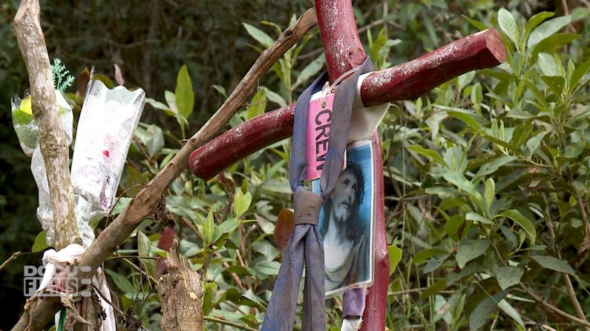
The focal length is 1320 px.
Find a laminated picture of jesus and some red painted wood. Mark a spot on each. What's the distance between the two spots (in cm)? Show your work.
Laminated picture of jesus: pixel (349, 222), depth: about 184.1 cm
Red painted wood: pixel (369, 89), depth: about 182.9 cm
Gap across the image: about 18.8 cm
Depth gap = 184.1 - 182.9 = 1.2 cm
Total distance = sqrt(gap across the image^2 + depth gap^2) = sqrt(18.8^2 + 1.2^2) = 18.8 cm
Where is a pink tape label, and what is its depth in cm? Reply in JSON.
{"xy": [318, 135], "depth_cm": 187.0}
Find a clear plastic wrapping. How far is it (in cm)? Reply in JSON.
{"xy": [88, 151], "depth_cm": 207.8}
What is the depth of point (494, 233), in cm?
237.9
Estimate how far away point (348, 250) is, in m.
1.831
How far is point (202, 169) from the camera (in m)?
2.025
